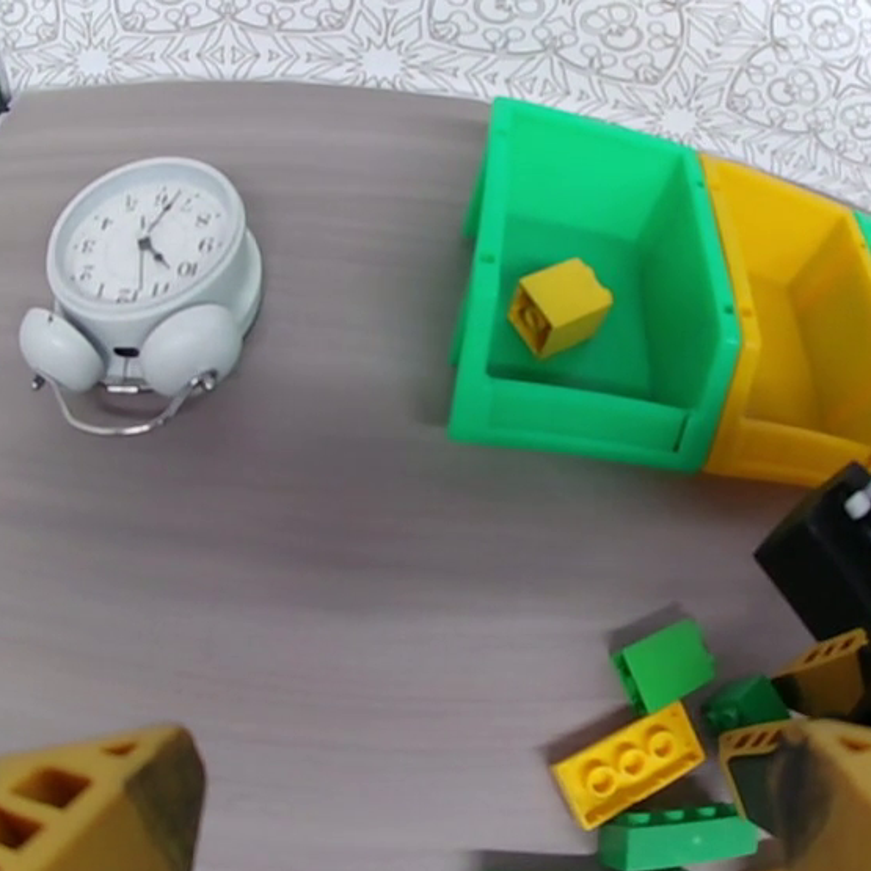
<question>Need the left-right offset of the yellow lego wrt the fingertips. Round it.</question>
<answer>right by 4 cm</answer>
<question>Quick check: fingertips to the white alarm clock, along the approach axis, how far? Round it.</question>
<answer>about 22 cm</answer>
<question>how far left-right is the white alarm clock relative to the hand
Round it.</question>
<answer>left by 15 cm</answer>
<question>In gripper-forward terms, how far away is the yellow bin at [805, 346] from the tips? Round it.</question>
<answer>about 32 cm</answer>
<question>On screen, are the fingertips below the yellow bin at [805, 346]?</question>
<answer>yes</answer>
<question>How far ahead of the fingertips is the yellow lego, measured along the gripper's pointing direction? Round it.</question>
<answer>about 25 cm</answer>
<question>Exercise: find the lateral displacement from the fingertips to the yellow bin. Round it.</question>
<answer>right by 22 cm</answer>
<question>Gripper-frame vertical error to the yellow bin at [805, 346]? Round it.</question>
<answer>down by 3 cm</answer>
